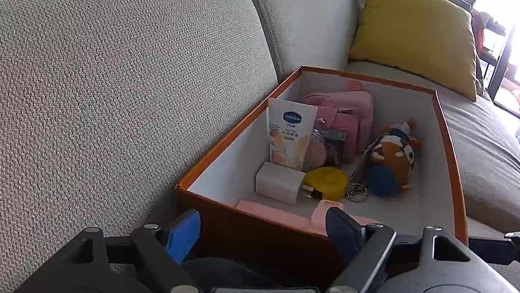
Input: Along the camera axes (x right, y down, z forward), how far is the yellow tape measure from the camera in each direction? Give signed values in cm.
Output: [7.2, 4.1, 31.9]
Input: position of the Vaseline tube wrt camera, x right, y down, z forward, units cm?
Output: [2.6, -1.4, 31.7]
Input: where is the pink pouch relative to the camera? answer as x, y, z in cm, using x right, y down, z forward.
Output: [10.8, -4.1, 35.5]
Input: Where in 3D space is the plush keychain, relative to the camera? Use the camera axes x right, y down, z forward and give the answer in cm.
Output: [15.1, 2.0, 30.8]
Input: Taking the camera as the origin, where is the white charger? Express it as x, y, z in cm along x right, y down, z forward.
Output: [1.5, 3.9, 30.9]
